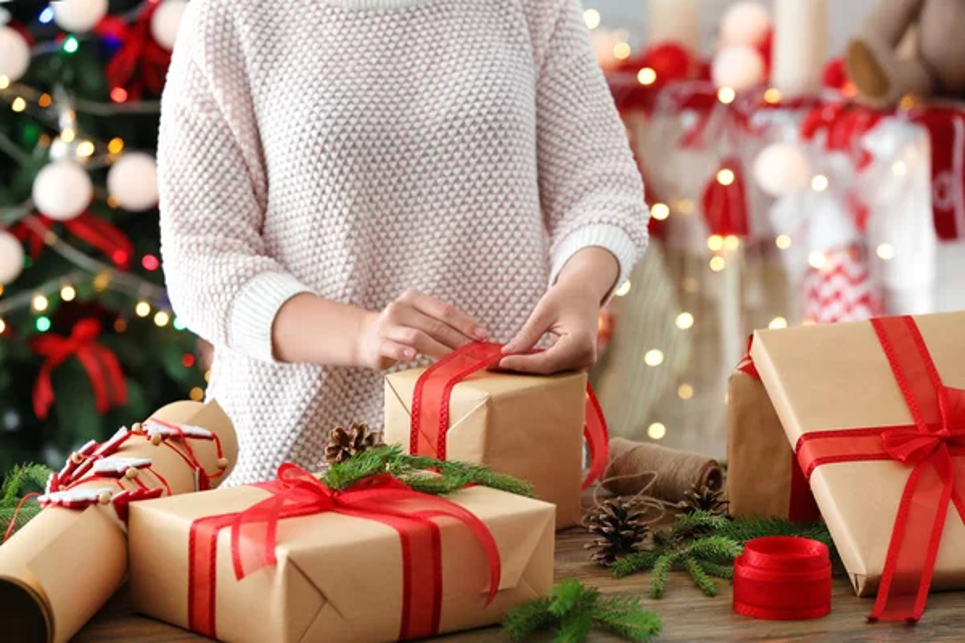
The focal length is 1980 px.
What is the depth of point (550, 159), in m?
2.061
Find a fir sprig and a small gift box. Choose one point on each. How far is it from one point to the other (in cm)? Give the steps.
Fir sprig: pixel (706, 548), depth ≈ 160.4 cm
Small gift box: pixel (500, 423), depth ≈ 165.6 cm
Offset in the image plane ≈ 19.3 cm
Depth offset = 165.6 − 160.4 = 5.2 cm
Total distance = √(offset in the image plane² + depth offset²) = √(19.3² + 5.2²) = 20.0 cm
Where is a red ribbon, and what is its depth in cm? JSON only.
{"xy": [459, 372], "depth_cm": 169.9}
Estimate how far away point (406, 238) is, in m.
1.982
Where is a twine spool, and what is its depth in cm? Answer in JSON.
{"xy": [663, 470], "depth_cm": 182.1}
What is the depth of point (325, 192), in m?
1.945
